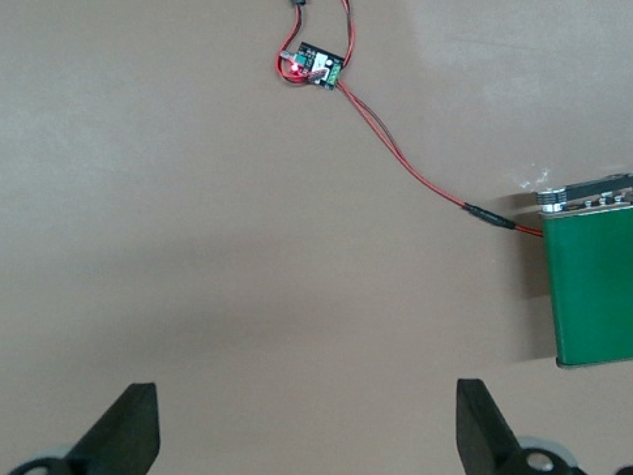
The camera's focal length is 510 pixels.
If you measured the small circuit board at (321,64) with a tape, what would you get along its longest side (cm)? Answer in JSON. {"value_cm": 5.0}
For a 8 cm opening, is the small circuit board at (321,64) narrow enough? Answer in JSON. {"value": true}
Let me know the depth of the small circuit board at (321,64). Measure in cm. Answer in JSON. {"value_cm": 52.5}
